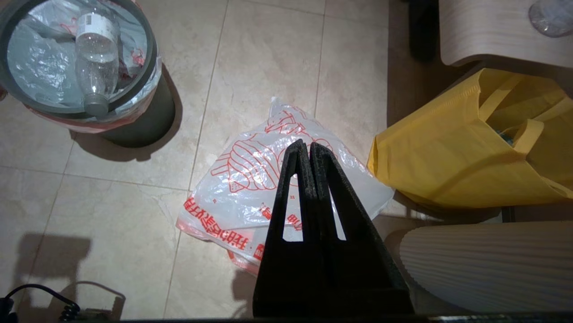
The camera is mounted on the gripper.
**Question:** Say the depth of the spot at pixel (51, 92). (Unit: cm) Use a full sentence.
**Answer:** The distance between the camera and the spot at pixel (51, 92) comes out to 51.2 cm.

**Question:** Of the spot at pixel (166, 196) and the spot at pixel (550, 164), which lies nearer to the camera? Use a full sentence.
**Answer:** Between the spot at pixel (550, 164) and the spot at pixel (166, 196), the nearer to the camera turns out to be the spot at pixel (550, 164).

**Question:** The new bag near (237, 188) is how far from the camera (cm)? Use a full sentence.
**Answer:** Along the camera's viewing axis, the new bag near (237, 188) is 63.7 cm out.

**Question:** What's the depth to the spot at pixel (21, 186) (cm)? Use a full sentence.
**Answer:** The z-distance from the camera to the spot at pixel (21, 186) is 68.6 cm.

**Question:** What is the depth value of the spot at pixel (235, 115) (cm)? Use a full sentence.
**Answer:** The estimated depth of the spot at pixel (235, 115) from the camera is 78.7 cm.

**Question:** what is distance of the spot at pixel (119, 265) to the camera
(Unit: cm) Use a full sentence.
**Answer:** Seen from the camera, the spot at pixel (119, 265) lies at a depth of 67.2 cm.

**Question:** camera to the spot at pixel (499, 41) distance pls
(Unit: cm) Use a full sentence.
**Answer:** The range from the camera to the spot at pixel (499, 41) is 46.2 cm.

